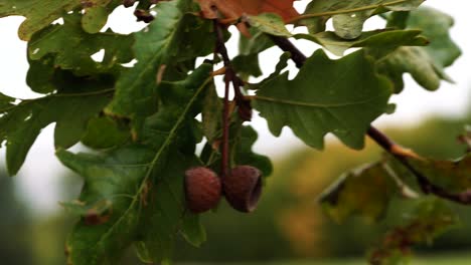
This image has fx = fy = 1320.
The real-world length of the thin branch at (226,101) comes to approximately 6 centimetres.
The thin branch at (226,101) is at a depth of 53 centimetres.
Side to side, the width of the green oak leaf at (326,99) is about 4 centimetres.
